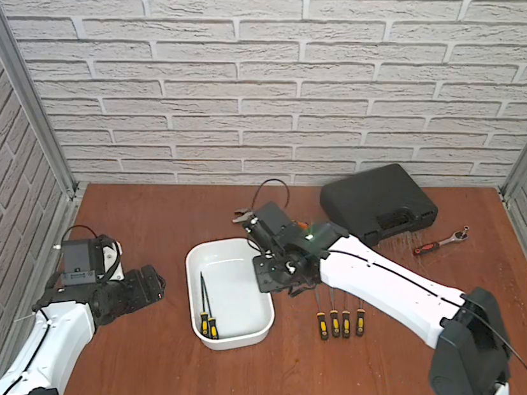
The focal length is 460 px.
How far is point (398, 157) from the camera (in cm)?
120.5
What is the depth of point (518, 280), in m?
1.057
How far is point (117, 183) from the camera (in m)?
1.264
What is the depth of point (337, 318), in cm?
98.2
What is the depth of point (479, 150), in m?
1.181
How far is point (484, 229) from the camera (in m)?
1.152
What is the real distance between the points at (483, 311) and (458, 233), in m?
0.635
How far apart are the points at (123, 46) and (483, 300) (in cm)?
84.4
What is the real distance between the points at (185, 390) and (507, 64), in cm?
95.9
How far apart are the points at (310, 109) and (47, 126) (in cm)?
62.8
